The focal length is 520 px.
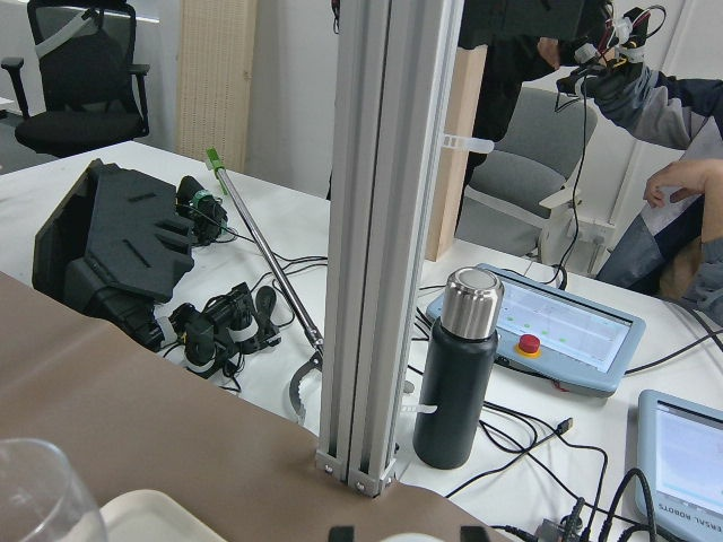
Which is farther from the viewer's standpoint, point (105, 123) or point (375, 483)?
point (105, 123)

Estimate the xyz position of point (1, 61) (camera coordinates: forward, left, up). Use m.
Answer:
(2.428, 1.690, 0.973)

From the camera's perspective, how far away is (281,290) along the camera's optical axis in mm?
907

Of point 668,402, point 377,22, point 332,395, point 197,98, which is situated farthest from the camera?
point 197,98

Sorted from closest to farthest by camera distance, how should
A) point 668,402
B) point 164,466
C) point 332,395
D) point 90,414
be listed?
1. point 332,395
2. point 164,466
3. point 90,414
4. point 668,402

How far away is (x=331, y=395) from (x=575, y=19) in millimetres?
657

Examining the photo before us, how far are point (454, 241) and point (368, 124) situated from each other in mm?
847

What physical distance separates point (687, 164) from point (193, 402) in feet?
2.978

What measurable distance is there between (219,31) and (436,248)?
6.251ft

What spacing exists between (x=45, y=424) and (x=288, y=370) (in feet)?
1.014

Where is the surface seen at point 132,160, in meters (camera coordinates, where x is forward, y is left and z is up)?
(1.387, 0.611, 0.288)

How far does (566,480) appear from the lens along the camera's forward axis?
0.610 m

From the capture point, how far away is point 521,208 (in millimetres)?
2094

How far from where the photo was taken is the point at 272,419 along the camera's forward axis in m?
0.521

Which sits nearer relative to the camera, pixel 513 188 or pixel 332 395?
pixel 332 395

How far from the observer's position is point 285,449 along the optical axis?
19.26 inches

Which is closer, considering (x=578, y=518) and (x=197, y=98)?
(x=578, y=518)

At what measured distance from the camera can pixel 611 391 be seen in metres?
0.711

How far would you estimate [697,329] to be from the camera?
2.956 feet

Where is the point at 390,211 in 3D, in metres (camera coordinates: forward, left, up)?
(0.328, -0.017, 0.036)

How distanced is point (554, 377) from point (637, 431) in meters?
0.121

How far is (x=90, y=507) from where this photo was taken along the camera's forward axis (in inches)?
9.66

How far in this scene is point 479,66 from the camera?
917mm
